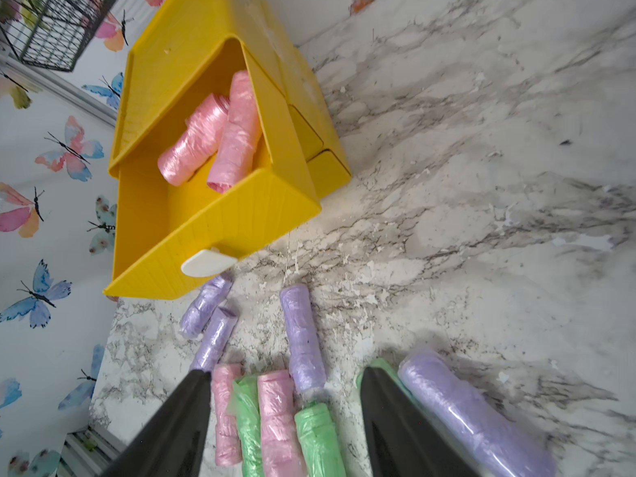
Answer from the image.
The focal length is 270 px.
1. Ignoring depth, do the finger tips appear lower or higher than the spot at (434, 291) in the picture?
Lower.
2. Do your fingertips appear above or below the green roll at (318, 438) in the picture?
Above.
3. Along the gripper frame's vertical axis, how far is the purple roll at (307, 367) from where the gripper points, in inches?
Down: 6.5 inches.
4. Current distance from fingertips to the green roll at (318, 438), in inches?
8.9 inches.
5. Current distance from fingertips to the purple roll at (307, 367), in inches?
8.6 inches.
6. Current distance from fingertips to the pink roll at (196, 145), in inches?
9.3 inches.
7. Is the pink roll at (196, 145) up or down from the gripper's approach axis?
Up.
